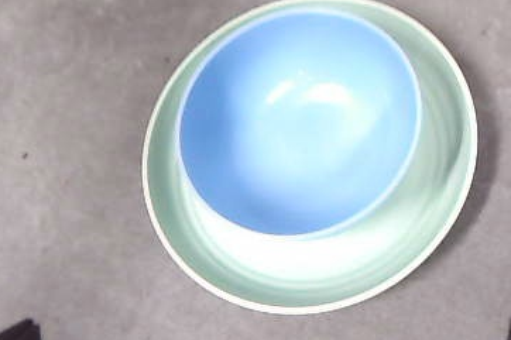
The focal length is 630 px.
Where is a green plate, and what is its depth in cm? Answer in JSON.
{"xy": [277, 274], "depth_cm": 37.7}
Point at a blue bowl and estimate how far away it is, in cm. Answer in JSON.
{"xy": [301, 122], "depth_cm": 40.5}
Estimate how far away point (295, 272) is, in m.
0.375
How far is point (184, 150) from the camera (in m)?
0.356
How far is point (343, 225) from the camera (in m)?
0.320
